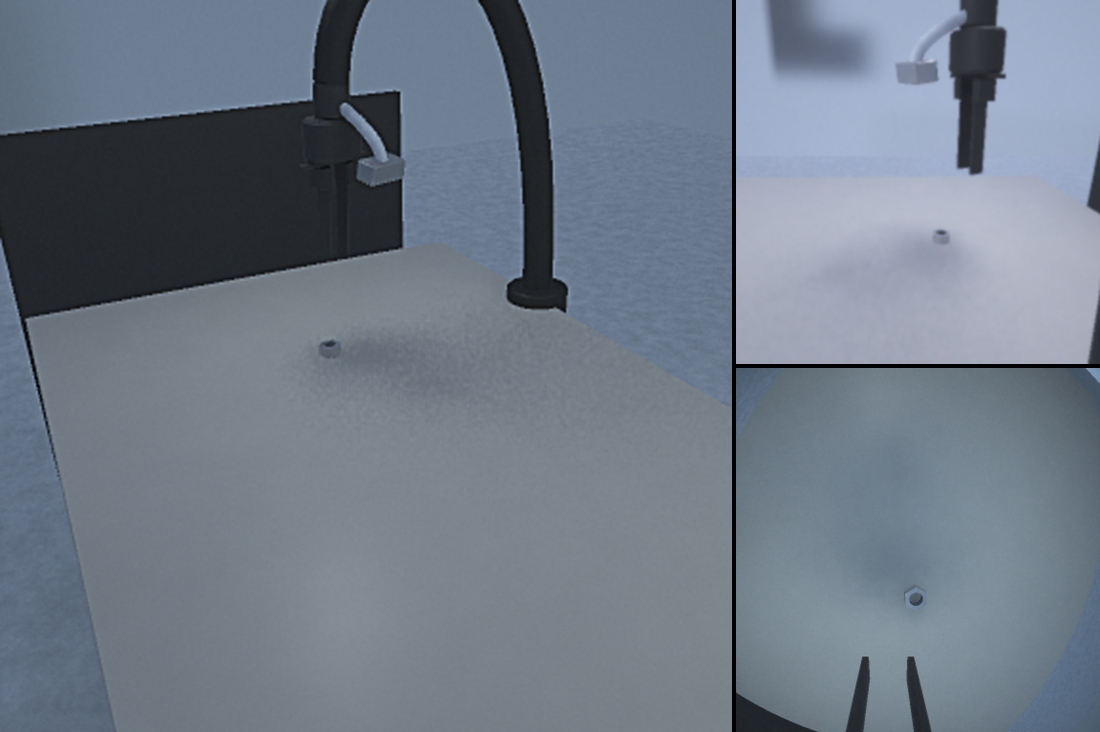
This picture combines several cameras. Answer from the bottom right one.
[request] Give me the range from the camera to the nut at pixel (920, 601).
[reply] Its depth is about 23.5 centimetres.
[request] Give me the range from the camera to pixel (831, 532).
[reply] Its depth is about 21.9 centimetres.
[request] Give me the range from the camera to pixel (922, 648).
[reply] Its depth is about 24.4 centimetres.
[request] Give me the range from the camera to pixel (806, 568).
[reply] Its depth is about 21.5 centimetres.
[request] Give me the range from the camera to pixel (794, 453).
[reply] Its depth is about 20.6 centimetres.
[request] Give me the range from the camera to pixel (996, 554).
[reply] Its depth is about 25.6 centimetres.
